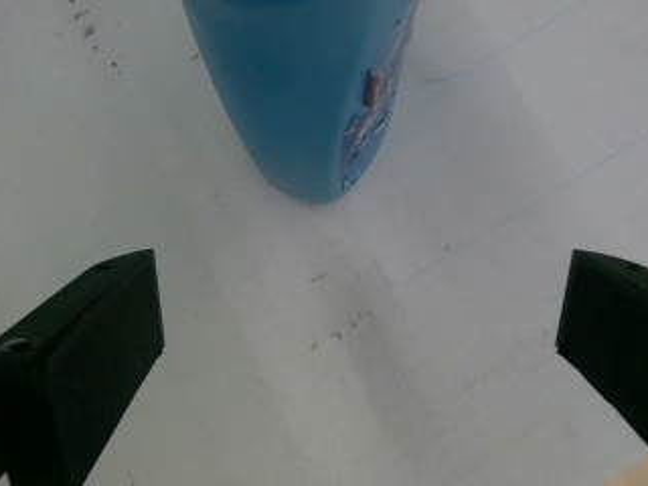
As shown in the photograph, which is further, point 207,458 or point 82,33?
point 82,33

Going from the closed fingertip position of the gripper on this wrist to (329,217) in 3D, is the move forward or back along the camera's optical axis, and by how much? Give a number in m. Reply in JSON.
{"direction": "forward", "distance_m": 0.097}

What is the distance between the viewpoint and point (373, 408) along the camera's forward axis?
20.0 cm

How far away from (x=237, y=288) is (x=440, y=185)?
10.8 cm

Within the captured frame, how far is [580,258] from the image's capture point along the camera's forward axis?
0.09m

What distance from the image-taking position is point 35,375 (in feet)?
0.19

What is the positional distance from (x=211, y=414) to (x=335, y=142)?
143 mm

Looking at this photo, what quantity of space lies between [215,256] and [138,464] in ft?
0.34

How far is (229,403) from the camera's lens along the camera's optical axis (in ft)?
0.66

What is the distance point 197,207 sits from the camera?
0.692 ft

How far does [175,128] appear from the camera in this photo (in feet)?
0.70

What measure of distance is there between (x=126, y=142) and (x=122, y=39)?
54 millimetres

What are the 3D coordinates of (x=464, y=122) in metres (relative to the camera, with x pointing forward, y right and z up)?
(0.212, 0.068, 0.058)

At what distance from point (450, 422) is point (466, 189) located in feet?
0.35

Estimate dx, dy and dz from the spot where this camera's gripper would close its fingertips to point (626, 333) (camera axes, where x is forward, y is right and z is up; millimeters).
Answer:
(-34, 47, -8)

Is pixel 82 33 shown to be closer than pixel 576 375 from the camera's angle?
No

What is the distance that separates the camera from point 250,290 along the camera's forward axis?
20.7 cm

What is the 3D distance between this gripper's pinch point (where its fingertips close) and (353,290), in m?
0.09

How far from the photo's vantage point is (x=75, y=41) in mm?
220

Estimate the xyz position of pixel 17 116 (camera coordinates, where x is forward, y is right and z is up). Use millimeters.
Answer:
(217, -154, 64)

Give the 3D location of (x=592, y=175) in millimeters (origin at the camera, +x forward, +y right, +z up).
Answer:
(208, 127, 32)

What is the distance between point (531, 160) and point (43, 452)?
21.4 cm

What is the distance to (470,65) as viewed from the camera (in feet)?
0.70

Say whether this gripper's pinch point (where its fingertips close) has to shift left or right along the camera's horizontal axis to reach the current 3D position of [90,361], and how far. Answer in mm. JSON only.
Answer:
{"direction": "left", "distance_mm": 44}
